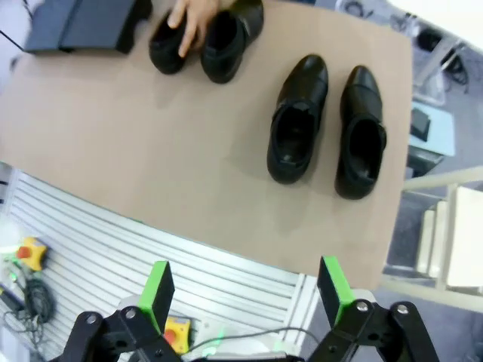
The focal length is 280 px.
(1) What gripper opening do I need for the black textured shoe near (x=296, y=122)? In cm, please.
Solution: 7.6 cm or so.
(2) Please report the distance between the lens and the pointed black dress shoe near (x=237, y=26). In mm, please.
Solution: 474 mm or so.
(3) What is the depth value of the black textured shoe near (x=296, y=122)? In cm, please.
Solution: 47.1 cm.
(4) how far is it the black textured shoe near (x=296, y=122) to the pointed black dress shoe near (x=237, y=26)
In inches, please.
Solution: roughly 8.9 in
